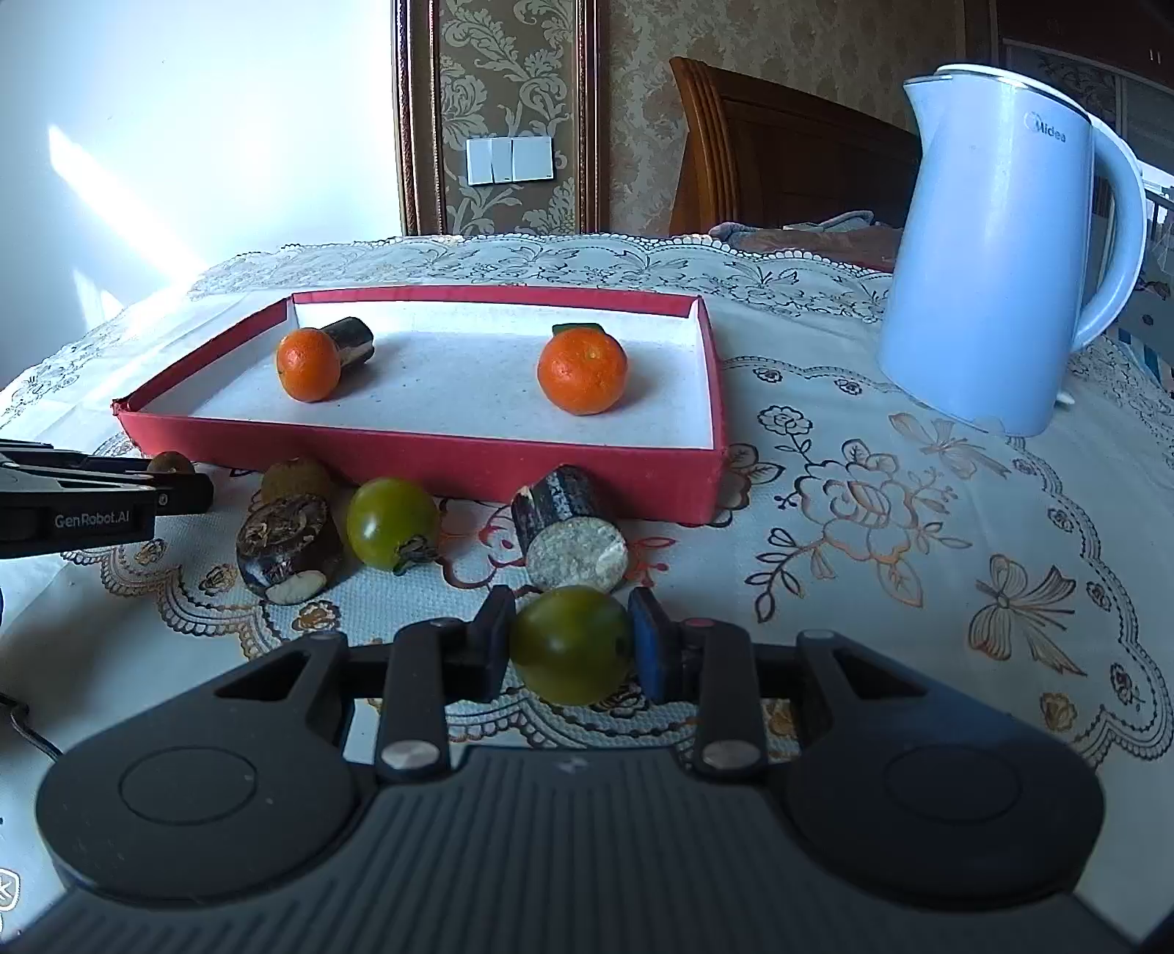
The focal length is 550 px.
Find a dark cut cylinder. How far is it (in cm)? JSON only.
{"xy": [569, 541], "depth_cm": 16.9}
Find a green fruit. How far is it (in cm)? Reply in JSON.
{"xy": [572, 637], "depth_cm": 11.9}
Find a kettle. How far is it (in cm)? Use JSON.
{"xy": [984, 316], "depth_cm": 25.4}
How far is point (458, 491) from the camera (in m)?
0.218
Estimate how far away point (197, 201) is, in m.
0.723
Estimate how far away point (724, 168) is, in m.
1.063
